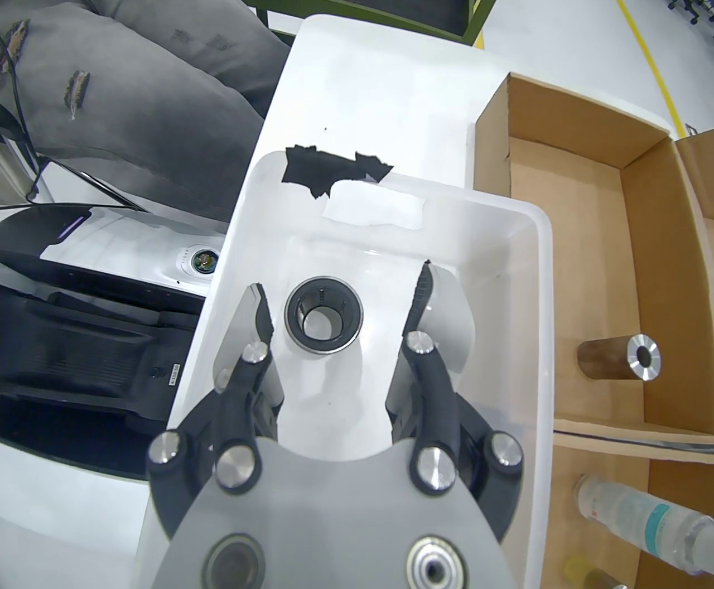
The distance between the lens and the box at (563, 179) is 30.6 centimeters.
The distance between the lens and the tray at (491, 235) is 20.7 centimeters.
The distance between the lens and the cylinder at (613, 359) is 21.6 centimeters.
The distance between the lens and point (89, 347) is 47.1 centimeters.
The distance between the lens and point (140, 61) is 31.5 centimeters.
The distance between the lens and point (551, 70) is 130.7 centimeters.
